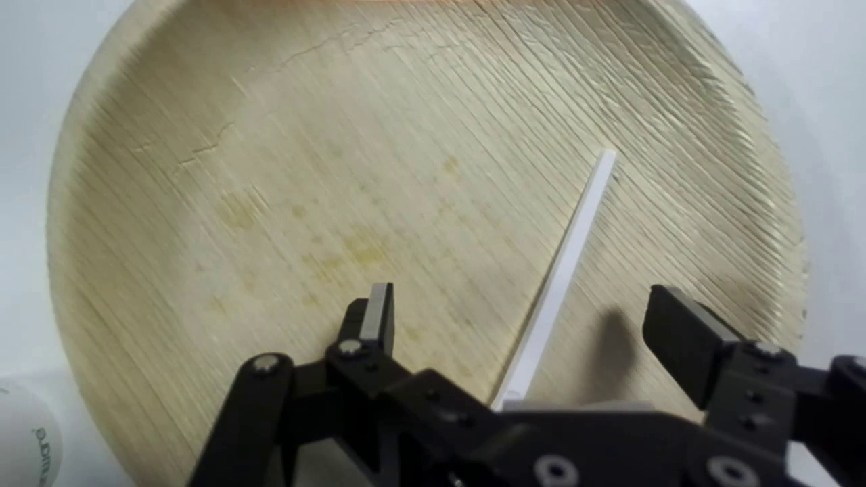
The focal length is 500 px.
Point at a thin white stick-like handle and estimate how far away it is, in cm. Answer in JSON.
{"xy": [565, 270], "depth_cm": 18.0}
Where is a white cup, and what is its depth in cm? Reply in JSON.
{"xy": [27, 433], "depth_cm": 18.4}
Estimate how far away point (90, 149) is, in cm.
16.3
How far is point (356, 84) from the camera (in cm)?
17.8
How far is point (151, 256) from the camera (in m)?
0.180
